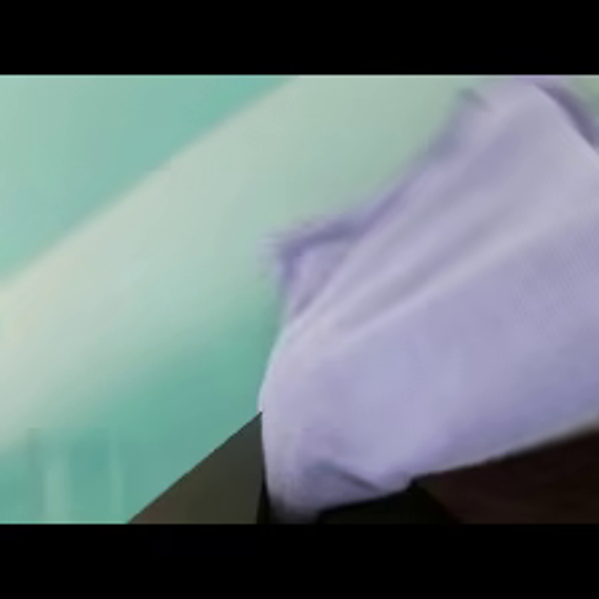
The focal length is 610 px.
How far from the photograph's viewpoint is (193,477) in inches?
4.81
